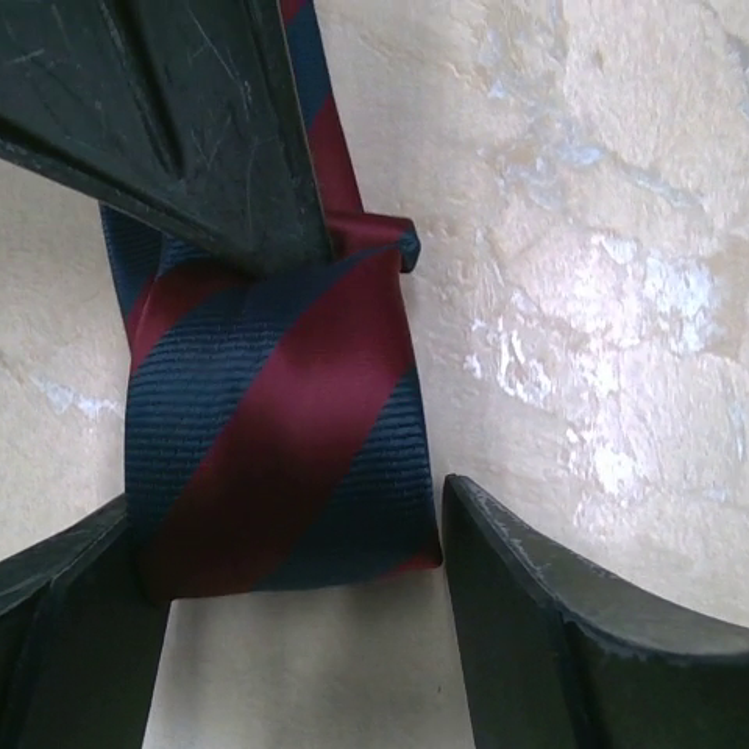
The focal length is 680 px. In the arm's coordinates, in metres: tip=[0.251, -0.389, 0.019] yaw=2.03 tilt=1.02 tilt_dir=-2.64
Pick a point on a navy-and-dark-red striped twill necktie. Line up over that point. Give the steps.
Navy-and-dark-red striped twill necktie: pixel (280, 482)
Going straight down, the gripper lands at: (312, 488)
Error right in the picture: about -0.002 m
Error up in the picture: about 0.000 m
Picture right, in the arm's axes = (cos(yaw), sin(yaw)) = (cos(2.03), sin(2.03)) = (-0.443, 0.896)
Picture up, in the arm's axes = (-sin(yaw), cos(yaw)) = (-0.896, -0.443)
Move = error right * picture right + error up * picture up = -0.002 * (-0.443, 0.896) + 0.000 * (-0.896, -0.443) = (0.001, -0.002) m
Goal = tip + move = (0.251, -0.389) + (0.001, -0.002) = (0.252, -0.391) m
Distance to move = sqrt(0.001^2 + (-0.002)^2) = 0.002 m
Lined up to begin with (within 0.02 m)? 0.002 < 0.02, so yes
